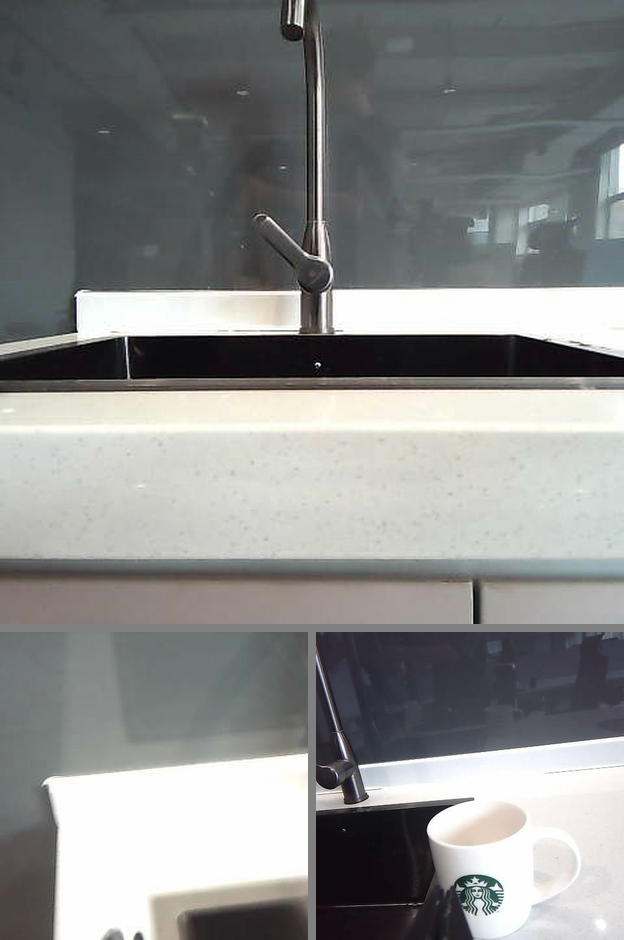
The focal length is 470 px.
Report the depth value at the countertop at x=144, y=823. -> 52.9 centimetres
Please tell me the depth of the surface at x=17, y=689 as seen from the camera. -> 42.2 centimetres
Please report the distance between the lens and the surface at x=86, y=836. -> 51.8 centimetres
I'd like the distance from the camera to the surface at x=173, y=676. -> 43.4 centimetres
